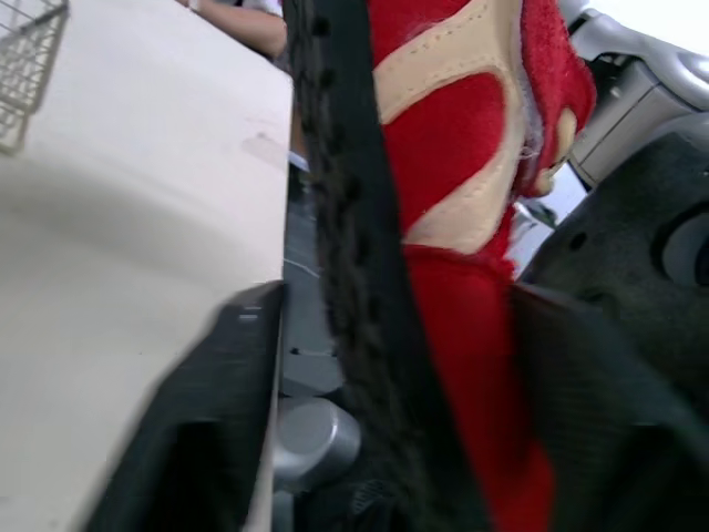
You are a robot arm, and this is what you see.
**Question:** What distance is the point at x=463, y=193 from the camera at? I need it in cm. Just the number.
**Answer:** 8.8

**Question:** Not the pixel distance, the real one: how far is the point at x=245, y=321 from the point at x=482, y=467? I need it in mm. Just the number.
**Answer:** 50

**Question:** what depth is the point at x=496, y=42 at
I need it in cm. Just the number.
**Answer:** 8.8

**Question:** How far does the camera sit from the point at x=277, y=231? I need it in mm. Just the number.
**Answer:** 431

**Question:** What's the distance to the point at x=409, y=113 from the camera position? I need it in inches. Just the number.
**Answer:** 3.4

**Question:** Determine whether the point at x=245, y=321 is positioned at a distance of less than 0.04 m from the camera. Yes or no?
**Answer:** No.

